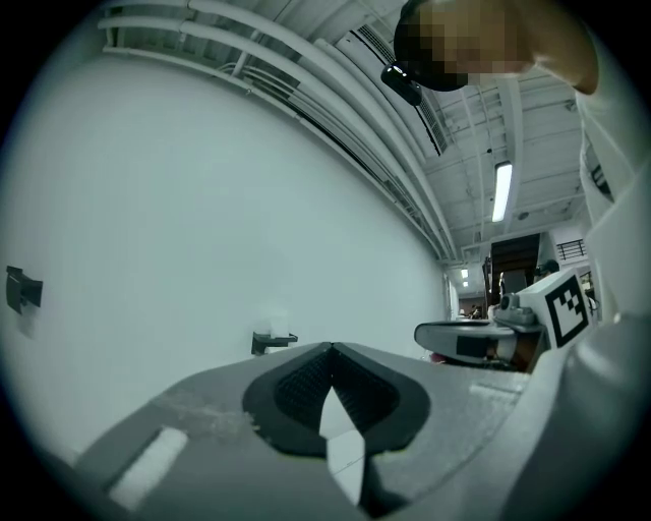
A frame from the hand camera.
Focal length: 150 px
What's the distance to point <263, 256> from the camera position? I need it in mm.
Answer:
660 millimetres
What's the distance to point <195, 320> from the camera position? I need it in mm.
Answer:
432 millimetres
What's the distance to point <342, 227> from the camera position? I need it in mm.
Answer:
1063 millimetres
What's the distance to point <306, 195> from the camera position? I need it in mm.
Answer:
901 millimetres
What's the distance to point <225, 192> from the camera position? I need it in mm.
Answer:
583 millimetres
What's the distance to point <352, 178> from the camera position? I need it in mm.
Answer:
1309 millimetres
